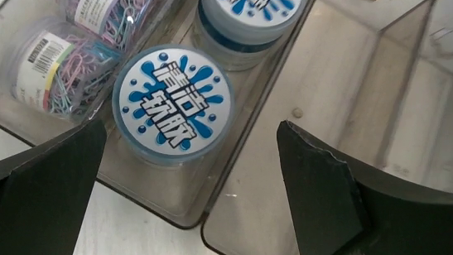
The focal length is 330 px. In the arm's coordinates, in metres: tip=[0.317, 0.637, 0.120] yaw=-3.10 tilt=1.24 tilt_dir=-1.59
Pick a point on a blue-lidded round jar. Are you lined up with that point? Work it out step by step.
Blue-lidded round jar: pixel (172, 105)
Where the gripper would land, going straight down: (185, 135)
Offset right in the image ~ -0.007 m
Offset up in the image ~ 0.016 m
Image right, in the arm's axes = (cos(yaw), sin(yaw)) = (cos(-3.10), sin(-3.10)) = (-0.999, -0.042)
Image up, in the arm's axes = (-sin(yaw), cos(yaw)) = (0.042, -0.999)
Move = offset right * image right + offset up * image up = -0.007 * (-0.999, -0.042) + 0.016 * (0.042, -0.999) = (0.008, -0.016) m
Goal = tip + move = (0.317, 0.637) + (0.008, -0.016) = (0.325, 0.621) m
Length of the move = sqrt(0.008**2 + (-0.016)**2) = 0.018 m
Lined up (within 0.02 m)? 0.018 < 0.02, so yes
